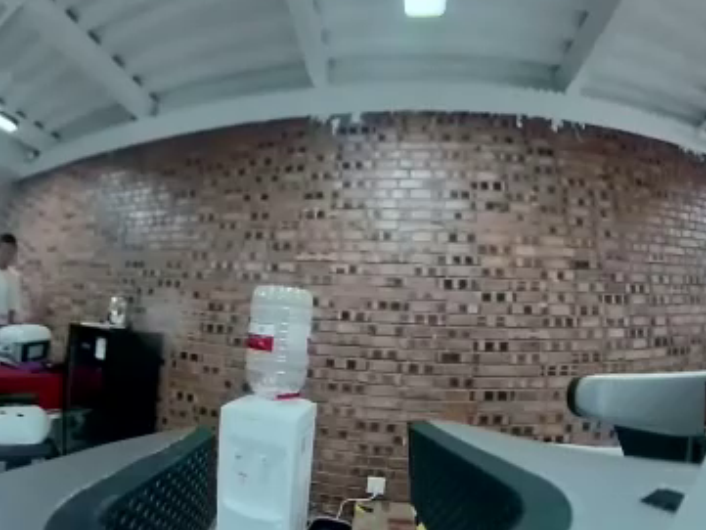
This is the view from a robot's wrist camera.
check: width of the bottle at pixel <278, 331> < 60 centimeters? Yes
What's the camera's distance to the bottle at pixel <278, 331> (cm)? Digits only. 108.0
